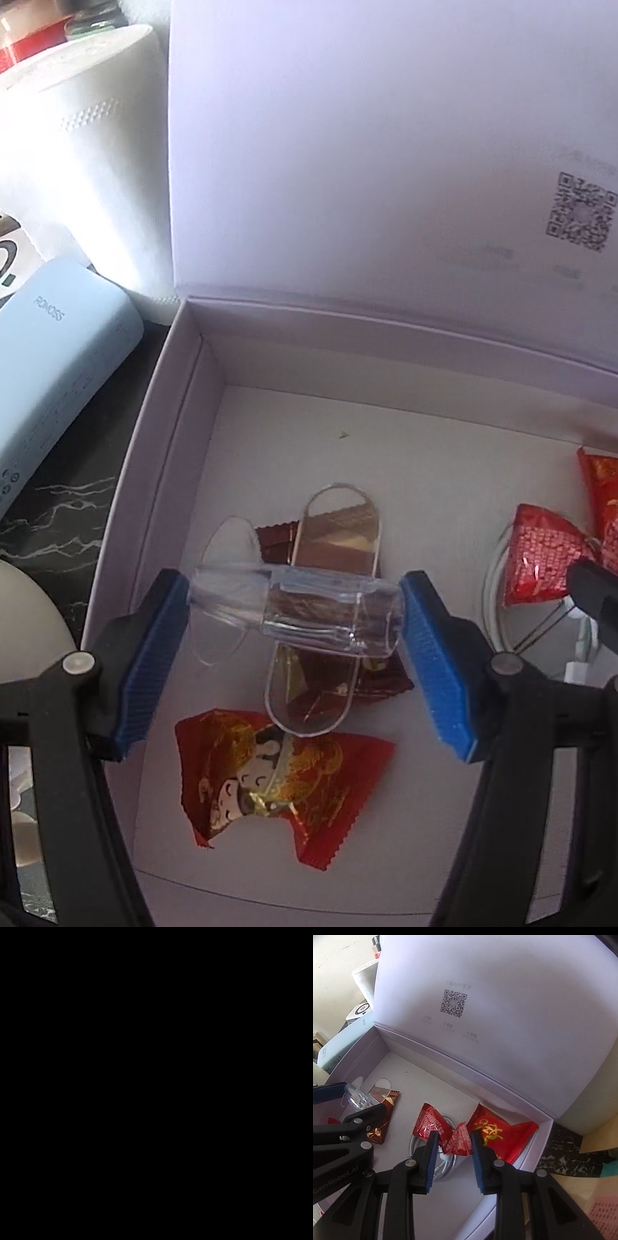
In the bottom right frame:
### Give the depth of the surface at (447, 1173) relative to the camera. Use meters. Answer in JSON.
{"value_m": 0.118}

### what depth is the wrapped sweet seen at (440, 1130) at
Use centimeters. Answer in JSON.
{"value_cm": 11.9}

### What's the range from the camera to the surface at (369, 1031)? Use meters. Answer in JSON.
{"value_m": 0.138}

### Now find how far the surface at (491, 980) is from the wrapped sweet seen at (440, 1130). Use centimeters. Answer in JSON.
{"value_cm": 12.0}

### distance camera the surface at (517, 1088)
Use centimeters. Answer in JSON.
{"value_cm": 10.2}

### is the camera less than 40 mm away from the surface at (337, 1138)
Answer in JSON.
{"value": false}

